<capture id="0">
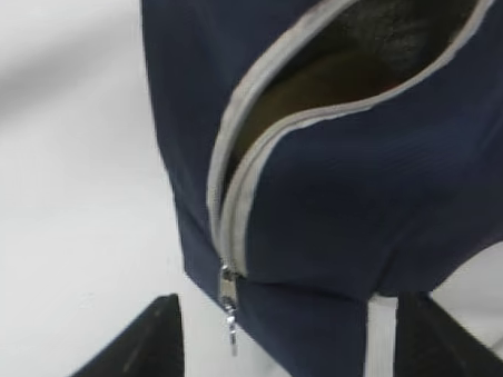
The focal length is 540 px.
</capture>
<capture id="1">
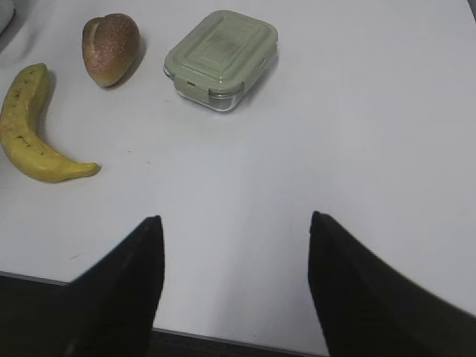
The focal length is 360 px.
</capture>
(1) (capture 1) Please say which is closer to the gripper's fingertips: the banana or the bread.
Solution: banana
